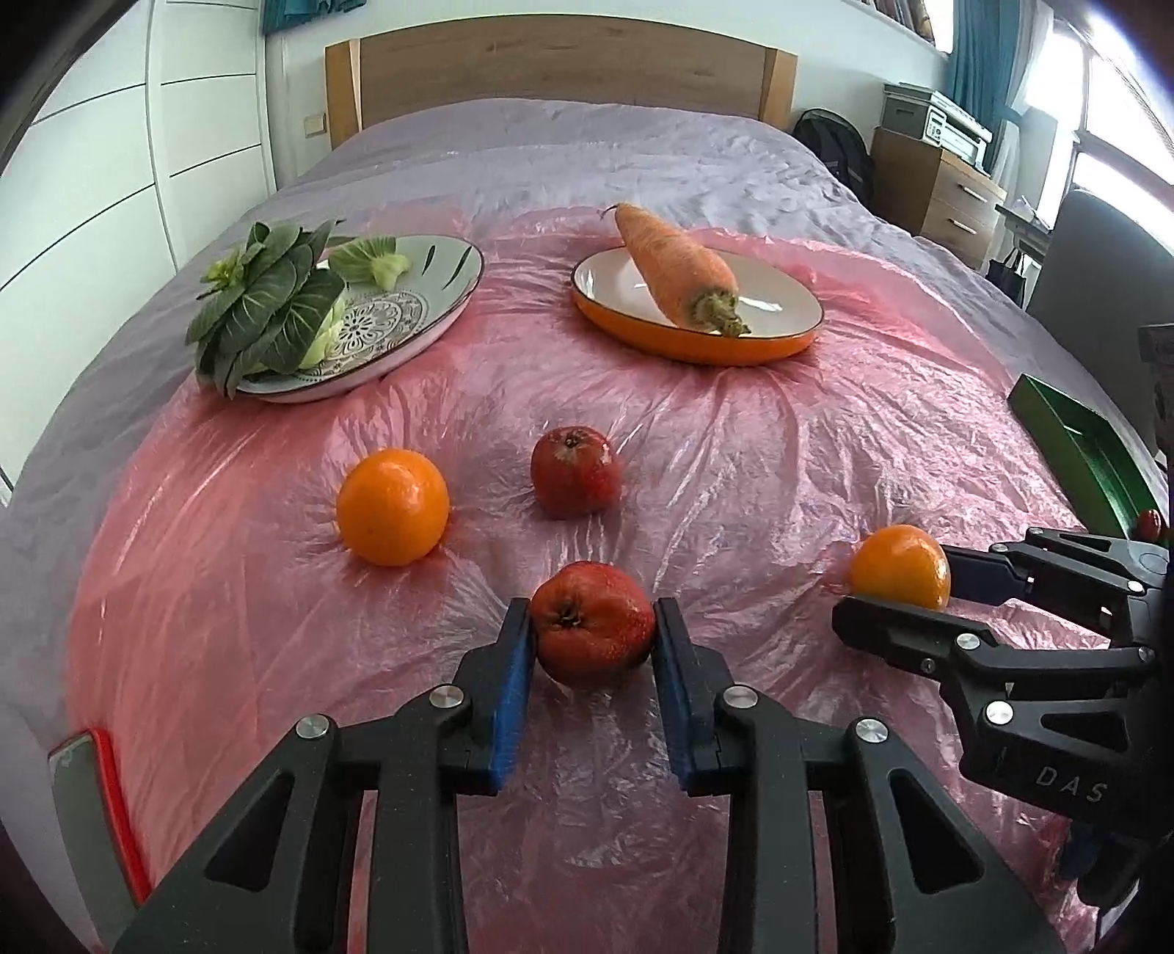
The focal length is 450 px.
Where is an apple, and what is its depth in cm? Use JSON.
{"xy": [593, 617], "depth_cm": 10.2}
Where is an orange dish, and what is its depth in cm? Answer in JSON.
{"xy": [784, 316], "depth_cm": 25.9}
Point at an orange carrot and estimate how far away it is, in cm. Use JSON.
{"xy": [690, 282], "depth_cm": 22.4}
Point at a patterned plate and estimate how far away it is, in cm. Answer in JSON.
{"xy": [389, 329], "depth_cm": 26.1}
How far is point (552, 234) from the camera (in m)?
0.318
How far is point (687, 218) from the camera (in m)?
0.419
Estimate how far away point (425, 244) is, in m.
0.300
